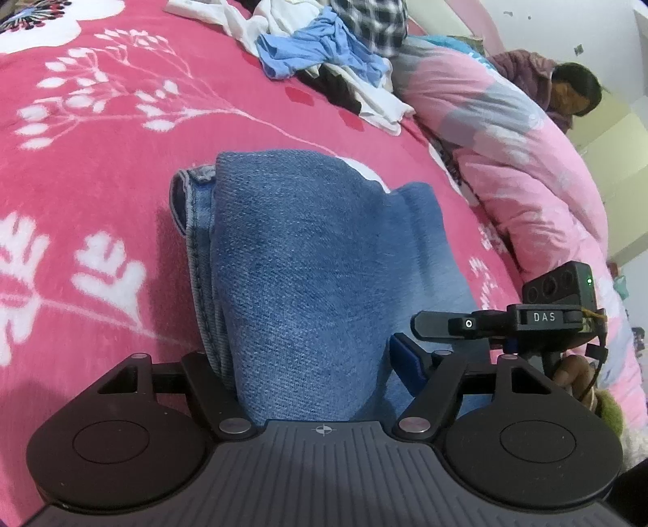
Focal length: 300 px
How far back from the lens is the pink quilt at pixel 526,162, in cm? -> Approximately 49.0cm.
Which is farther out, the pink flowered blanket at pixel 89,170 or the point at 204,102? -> The point at 204,102.
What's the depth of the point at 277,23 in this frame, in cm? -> Approximately 37.6cm.
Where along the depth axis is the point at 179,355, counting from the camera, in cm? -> Approximately 12.4cm.
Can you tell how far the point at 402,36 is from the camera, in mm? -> Approximately 538mm.
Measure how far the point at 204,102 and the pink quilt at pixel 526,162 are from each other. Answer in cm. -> Approximately 58.5cm.
